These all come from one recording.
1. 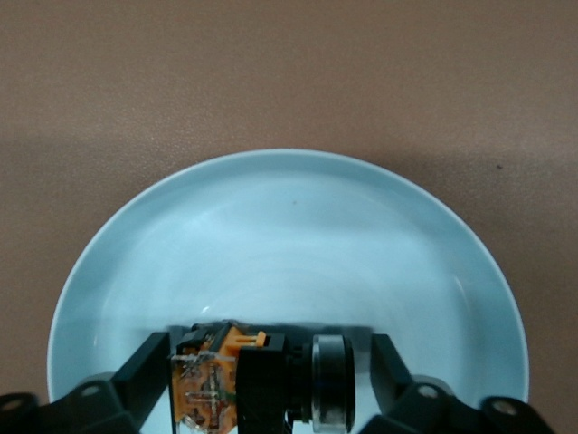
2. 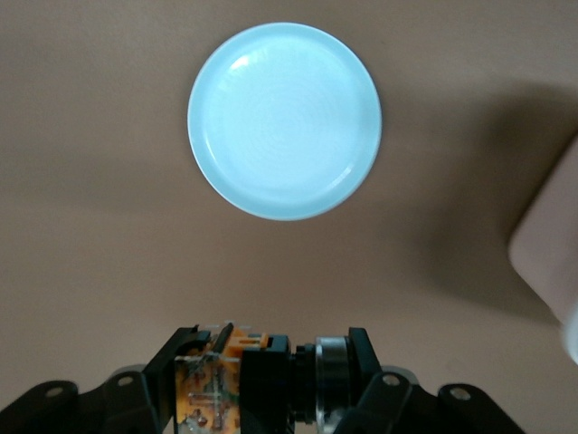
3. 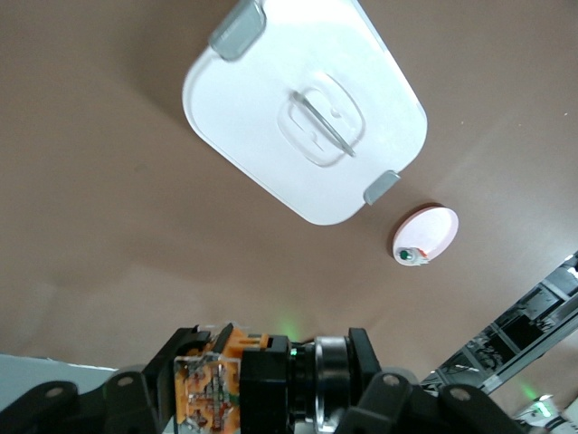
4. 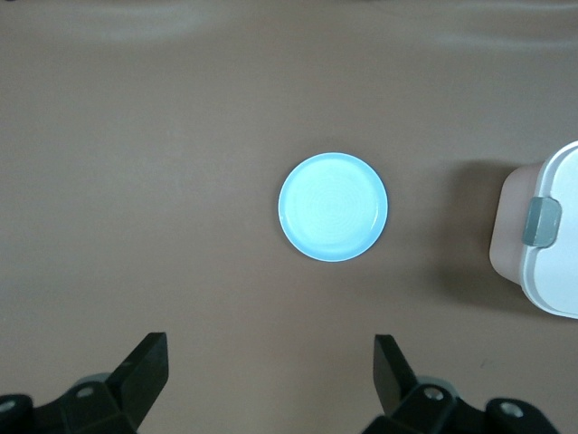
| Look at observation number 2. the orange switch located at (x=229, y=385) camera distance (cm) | 12.2 |
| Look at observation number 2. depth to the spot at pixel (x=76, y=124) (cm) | 35.7 |
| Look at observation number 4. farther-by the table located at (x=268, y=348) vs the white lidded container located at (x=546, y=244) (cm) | 18.2 |
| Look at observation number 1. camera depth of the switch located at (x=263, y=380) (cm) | 12.3 |
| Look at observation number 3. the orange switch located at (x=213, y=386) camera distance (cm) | 12.3 |
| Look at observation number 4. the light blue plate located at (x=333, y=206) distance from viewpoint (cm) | 61.2 |
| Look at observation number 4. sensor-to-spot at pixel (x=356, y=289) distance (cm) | 62.5 |
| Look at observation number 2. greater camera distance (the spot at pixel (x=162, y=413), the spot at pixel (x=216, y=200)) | spot at pixel (x=216, y=200) |
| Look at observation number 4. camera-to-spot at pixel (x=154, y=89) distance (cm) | 61.8 |
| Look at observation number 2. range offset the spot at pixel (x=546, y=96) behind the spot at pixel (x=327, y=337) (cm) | 20.3 |
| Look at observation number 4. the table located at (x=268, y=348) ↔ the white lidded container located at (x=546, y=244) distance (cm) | 46.4 |
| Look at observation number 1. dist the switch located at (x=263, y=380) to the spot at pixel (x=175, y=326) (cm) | 4.9 |
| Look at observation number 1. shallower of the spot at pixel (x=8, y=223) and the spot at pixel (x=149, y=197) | spot at pixel (x=149, y=197) |
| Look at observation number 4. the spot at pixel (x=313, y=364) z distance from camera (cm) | 63.5 |
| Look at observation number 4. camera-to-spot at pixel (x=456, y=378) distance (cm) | 62.7 |
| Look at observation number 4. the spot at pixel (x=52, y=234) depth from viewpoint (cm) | 63.8 |
